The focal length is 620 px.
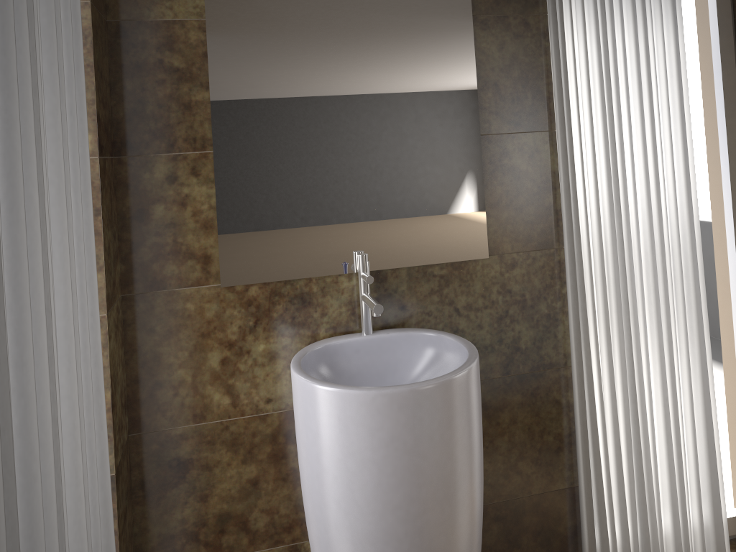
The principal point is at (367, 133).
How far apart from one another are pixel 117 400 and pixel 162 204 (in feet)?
1.57

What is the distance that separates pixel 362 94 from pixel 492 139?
1.37 feet

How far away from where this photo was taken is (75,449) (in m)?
0.89

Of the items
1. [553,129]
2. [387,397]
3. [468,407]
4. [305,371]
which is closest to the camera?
[387,397]

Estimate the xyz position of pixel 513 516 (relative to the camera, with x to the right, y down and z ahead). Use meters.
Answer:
(0.43, 1.12, 1.82)

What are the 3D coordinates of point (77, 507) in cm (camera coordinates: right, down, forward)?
(-41, 54, 89)

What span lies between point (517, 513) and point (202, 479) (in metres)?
0.92

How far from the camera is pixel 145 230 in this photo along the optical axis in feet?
5.32

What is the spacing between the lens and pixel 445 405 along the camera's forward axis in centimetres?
134

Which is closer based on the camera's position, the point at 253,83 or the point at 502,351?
the point at 253,83

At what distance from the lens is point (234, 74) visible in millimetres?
1681

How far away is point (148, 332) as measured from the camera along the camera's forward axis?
1.61 metres

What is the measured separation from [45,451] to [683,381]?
73.1 inches

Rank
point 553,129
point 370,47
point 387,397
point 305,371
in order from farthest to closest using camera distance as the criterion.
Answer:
point 553,129 > point 370,47 > point 305,371 > point 387,397

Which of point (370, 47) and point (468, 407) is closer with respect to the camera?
point (468, 407)

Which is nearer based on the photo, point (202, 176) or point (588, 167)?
point (202, 176)

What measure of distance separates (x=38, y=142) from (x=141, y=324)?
97 centimetres

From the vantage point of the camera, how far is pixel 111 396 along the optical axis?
1.40 m

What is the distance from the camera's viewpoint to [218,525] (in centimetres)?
163

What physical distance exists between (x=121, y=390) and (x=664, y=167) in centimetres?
169

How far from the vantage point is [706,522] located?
193 cm

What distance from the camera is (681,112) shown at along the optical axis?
6.41 feet

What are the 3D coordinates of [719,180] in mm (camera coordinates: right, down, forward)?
(1311, 178, 2319)
